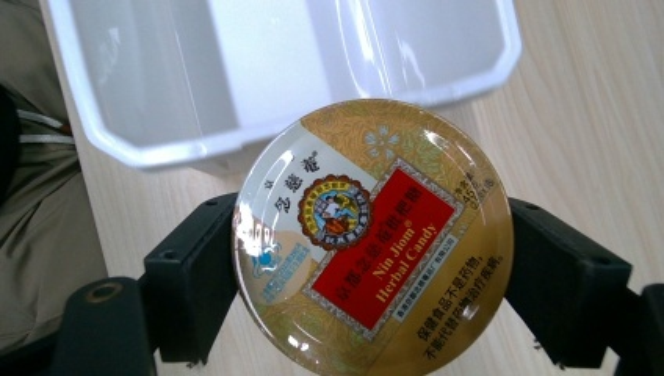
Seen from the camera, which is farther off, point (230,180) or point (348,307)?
Point (230,180)
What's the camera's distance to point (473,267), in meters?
About 0.081m
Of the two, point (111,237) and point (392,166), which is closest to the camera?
Point (392,166)
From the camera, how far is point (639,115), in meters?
About 0.302m
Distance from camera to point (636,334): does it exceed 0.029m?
Yes
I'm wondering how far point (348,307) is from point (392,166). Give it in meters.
About 0.034m
